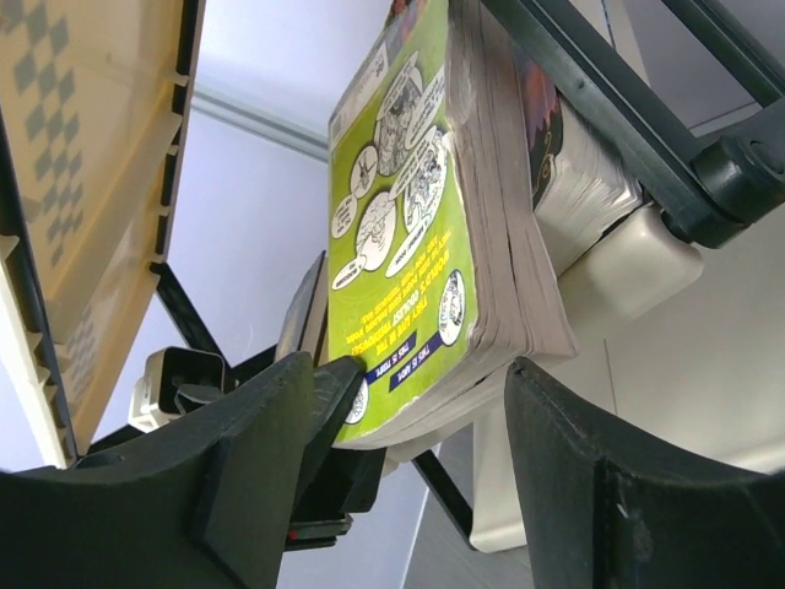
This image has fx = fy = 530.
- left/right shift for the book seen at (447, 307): 1.2 cm to the right
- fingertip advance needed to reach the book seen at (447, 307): 2.0 cm
